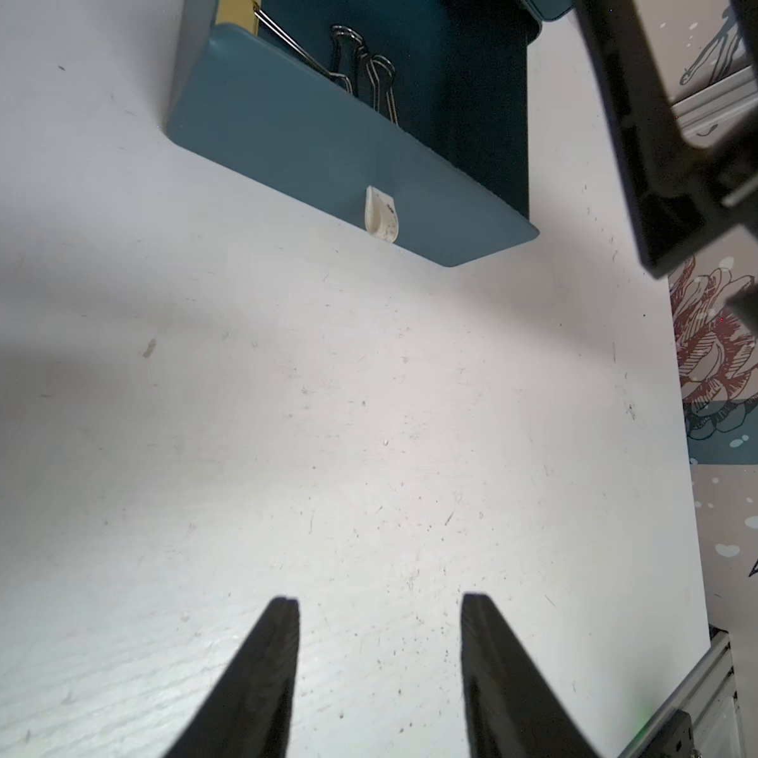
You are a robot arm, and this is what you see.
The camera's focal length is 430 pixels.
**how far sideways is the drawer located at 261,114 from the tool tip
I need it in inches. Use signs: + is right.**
-1.8

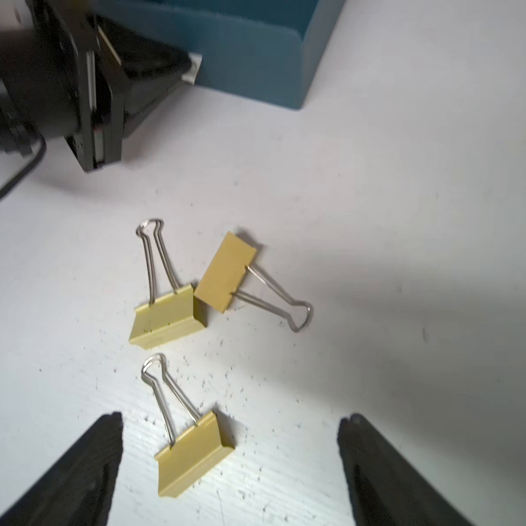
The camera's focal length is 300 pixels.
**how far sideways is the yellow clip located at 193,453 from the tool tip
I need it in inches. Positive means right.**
-0.9

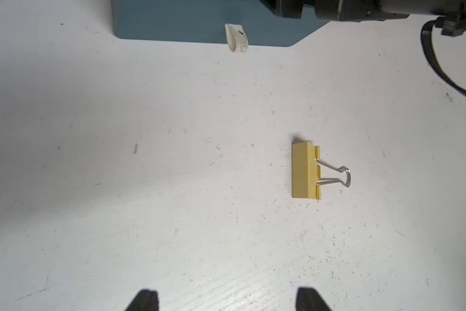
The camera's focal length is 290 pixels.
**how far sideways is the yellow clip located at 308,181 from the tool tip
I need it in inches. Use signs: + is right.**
2.9

